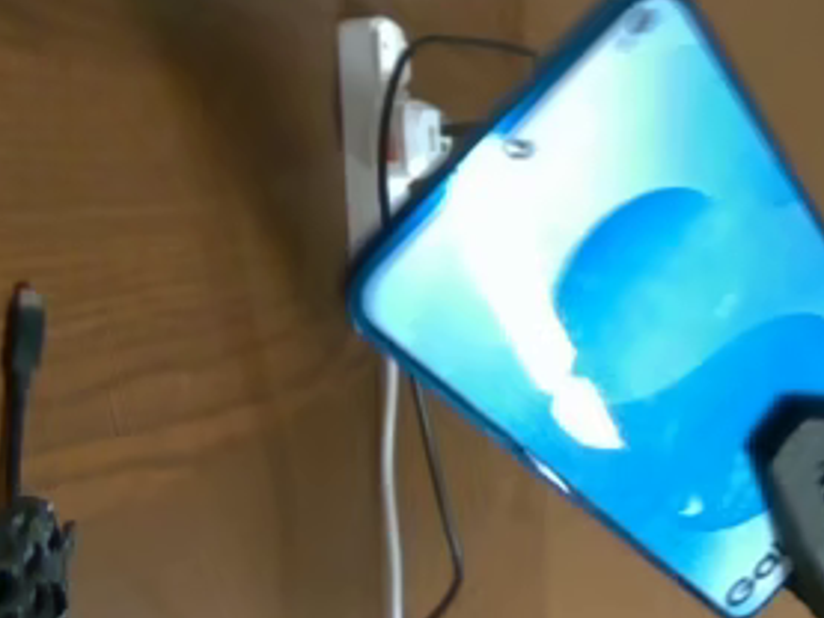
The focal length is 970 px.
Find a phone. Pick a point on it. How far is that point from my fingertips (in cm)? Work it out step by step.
Where the fingertips would meet: at (485, 554), depth ≈ 9.5 cm
Phone: at (602, 283), depth ≈ 16.8 cm
Ahead = object depth - fingertip depth = 16.8 - 9.5 = 7.3 cm
Right of the fingertips ≈ 1.9 cm
Down from the fingertips ≈ -2.1 cm
Distance = √(ahead² + right² + down²) = √(7.3² + 1.9² + (-2.1)²) = 7.8 cm
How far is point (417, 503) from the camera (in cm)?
72.8
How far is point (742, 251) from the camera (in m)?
0.180
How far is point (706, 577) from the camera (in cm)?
21.5
